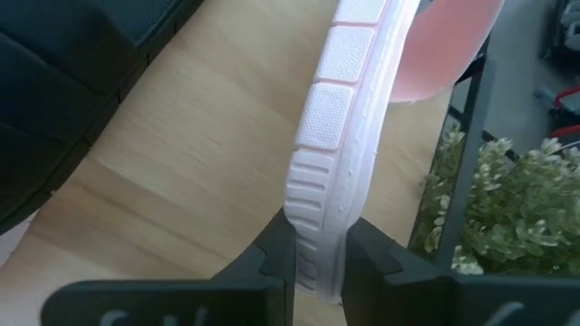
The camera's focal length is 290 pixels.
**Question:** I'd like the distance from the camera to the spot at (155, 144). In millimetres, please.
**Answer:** 291 mm

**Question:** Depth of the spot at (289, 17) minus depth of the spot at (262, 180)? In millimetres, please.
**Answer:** 59 mm

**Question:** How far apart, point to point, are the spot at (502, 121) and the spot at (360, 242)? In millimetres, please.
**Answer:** 2255 mm

